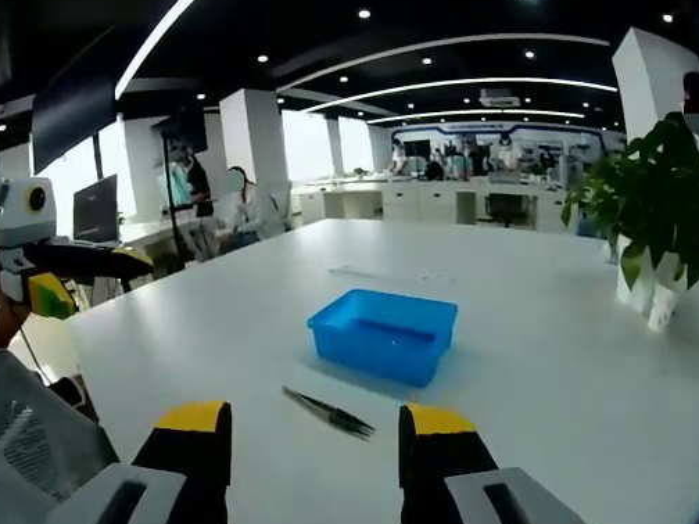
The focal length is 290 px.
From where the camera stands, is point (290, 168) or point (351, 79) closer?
point (351, 79)

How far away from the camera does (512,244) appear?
2.587 ft

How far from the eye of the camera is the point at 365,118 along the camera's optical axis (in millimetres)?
5115

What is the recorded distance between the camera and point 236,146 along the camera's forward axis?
386.3 cm

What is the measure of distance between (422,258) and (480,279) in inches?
7.42

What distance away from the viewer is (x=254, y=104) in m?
3.673

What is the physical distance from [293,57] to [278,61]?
0.208 meters

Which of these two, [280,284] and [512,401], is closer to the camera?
[512,401]

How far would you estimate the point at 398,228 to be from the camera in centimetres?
109.4

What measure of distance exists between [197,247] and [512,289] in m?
2.429

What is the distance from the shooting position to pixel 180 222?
80.78 inches

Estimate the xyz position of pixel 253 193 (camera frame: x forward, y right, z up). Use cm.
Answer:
(225.9, -77.8, 56.9)

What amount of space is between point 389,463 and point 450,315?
0.217 meters

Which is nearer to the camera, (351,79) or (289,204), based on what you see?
(289,204)

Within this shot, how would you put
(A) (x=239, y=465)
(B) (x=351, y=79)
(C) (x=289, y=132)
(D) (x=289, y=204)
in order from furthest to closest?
(C) (x=289, y=132)
(B) (x=351, y=79)
(D) (x=289, y=204)
(A) (x=239, y=465)

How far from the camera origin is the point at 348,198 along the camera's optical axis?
3.251 m

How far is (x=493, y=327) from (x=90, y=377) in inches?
25.00

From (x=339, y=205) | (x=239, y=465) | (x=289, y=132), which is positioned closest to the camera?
(x=239, y=465)

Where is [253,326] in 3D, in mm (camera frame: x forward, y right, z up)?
(462, -160, -108)

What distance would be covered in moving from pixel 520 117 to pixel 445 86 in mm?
1814

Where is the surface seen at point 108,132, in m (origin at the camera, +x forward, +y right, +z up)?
(2.807, -3.347, 1.931)

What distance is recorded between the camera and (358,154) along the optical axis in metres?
5.023

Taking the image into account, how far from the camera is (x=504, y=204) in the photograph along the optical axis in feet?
10.566
